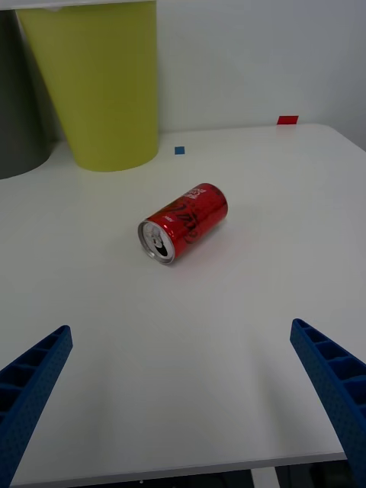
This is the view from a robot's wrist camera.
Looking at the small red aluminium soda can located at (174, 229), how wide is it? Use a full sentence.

The span of the small red aluminium soda can located at (174, 229) from edge to edge is 4.9 cm.

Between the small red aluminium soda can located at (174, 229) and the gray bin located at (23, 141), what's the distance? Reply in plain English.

Straight-line distance, the small red aluminium soda can located at (174, 229) to the gray bin located at (23, 141): 36.6 cm.

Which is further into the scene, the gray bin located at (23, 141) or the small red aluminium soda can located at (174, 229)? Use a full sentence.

Comparing how far the gray bin located at (23, 141) and the small red aluminium soda can located at (174, 229) are from the camera, the farther is the gray bin.

